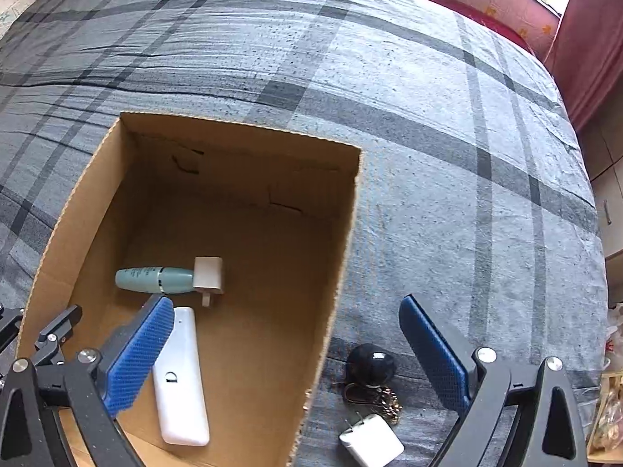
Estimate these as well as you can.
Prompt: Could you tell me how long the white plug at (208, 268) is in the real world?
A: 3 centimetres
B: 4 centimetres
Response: B

